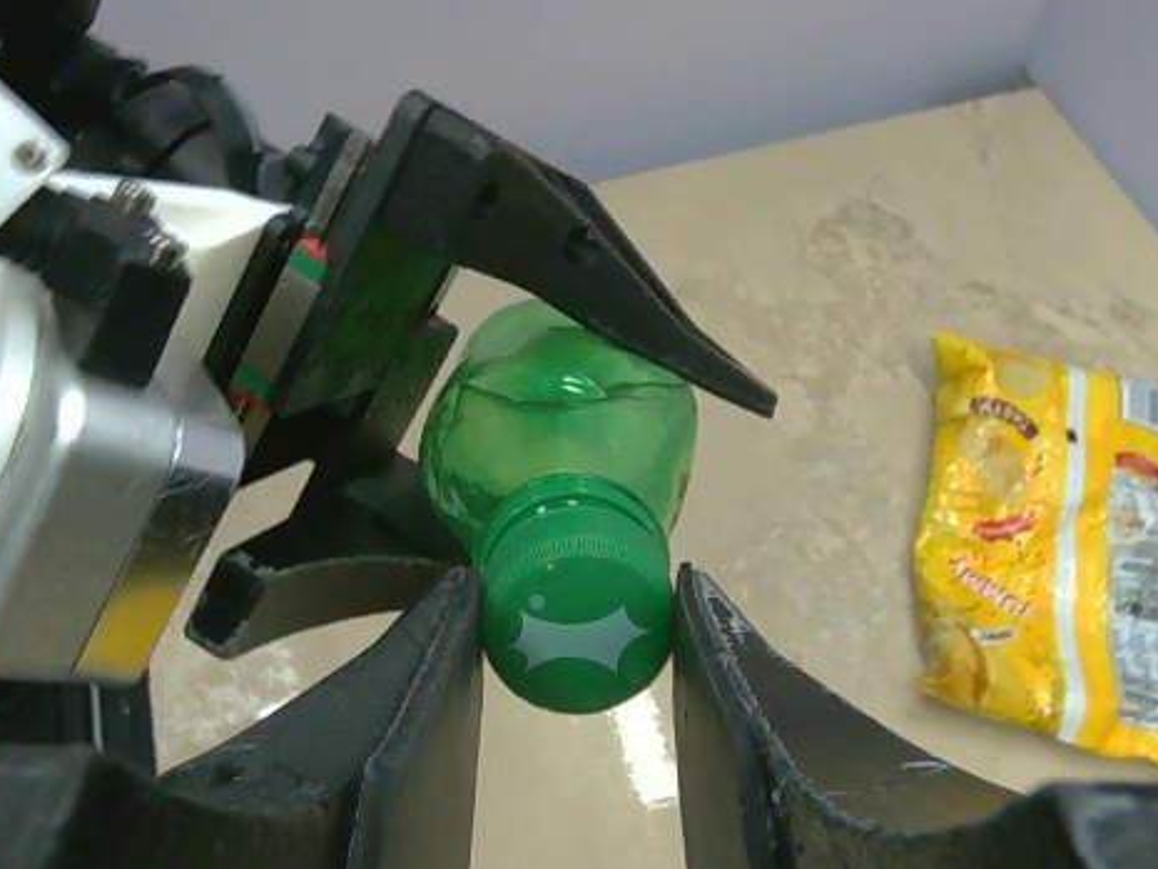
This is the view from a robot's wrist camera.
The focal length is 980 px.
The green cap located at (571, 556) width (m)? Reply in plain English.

0.026 m, roughly.

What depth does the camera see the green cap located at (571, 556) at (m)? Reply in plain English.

It's about 0.134 m away.

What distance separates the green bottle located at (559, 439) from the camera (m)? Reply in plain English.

0.188 m.

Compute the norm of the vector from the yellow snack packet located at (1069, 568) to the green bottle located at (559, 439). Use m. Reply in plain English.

Just about 0.440 m.

